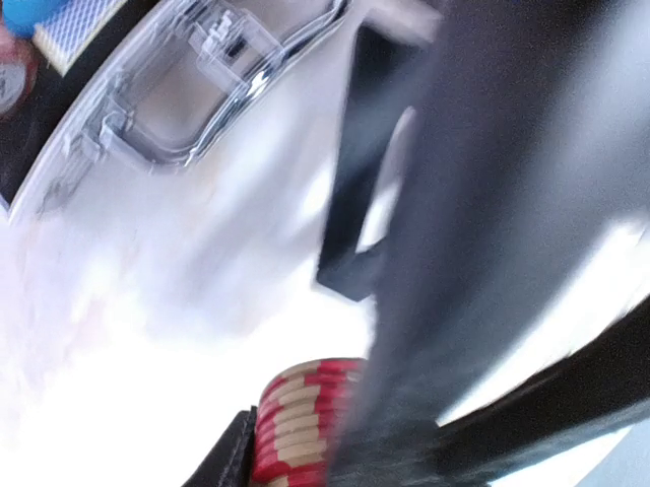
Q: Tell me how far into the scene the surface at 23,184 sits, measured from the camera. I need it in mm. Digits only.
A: 94
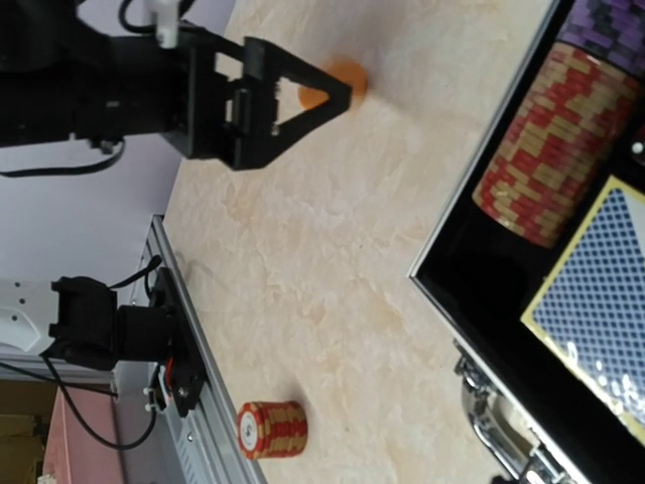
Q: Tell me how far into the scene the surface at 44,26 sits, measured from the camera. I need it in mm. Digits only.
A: 190
